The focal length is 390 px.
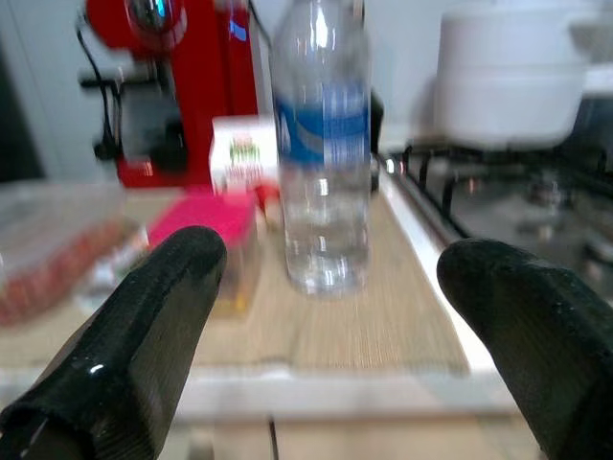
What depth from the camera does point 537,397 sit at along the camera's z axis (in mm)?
71

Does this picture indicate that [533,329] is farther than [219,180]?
No

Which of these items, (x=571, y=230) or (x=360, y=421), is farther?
(x=571, y=230)

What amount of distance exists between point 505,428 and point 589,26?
0.450 metres

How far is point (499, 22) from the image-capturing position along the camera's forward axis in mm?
457

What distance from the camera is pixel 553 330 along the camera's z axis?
0.065m

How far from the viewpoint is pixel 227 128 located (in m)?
0.397

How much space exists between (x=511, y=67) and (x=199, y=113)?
15.72 inches

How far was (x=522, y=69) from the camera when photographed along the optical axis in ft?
1.518

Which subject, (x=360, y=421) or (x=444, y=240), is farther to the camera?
(x=444, y=240)

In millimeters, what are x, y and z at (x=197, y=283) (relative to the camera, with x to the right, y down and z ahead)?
(-23, 12, 82)

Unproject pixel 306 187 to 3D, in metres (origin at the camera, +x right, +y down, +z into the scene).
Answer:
(-0.001, -0.024, 0.242)

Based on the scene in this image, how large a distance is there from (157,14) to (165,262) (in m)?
0.494

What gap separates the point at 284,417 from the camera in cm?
23.1

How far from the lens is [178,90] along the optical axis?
0.510 meters

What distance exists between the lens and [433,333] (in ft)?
0.797

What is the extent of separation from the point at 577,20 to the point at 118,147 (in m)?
0.636

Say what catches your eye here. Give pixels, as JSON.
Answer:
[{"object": "water bottle", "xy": [321, 144]}]
